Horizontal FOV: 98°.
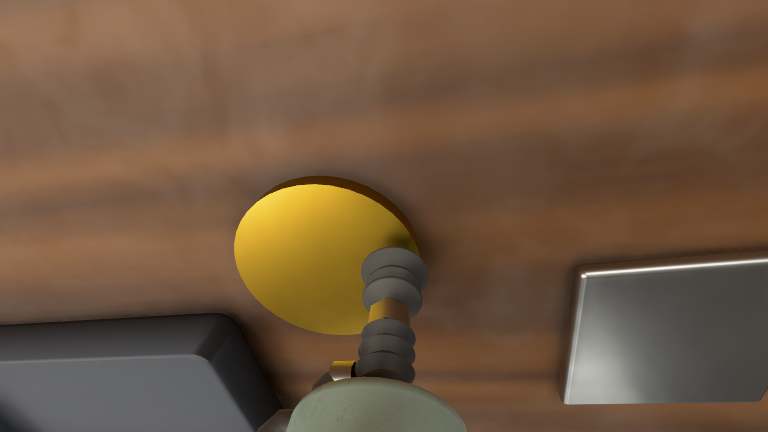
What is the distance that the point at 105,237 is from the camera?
6.08 inches

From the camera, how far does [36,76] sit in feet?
0.39

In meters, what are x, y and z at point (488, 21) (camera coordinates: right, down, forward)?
(0.031, -0.057, 0.099)

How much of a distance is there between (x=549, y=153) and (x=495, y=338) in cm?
9.5

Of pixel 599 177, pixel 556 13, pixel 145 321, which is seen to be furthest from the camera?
pixel 145 321

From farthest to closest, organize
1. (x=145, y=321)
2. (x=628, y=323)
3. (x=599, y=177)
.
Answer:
(x=145, y=321) > (x=628, y=323) > (x=599, y=177)

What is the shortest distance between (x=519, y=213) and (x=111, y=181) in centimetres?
16.6

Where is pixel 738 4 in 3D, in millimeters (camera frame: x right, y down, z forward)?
(97, -58, 92)

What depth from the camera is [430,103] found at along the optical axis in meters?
0.11

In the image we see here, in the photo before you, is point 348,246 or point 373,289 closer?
point 373,289

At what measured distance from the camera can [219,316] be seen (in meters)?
0.17

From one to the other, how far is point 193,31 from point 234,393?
15.7 cm

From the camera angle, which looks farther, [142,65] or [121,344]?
[121,344]

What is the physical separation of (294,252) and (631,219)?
0.13 meters

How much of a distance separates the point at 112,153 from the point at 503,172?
15.1cm

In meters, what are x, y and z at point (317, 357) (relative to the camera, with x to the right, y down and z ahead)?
(-0.037, 0.078, 0.185)

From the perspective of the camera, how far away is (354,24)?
10.2cm

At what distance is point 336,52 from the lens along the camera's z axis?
10.7cm

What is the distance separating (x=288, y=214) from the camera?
0.425ft

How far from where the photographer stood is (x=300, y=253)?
0.456ft

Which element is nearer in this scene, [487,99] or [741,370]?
[487,99]

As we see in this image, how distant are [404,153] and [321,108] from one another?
0.03m

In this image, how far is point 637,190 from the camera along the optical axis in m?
0.12
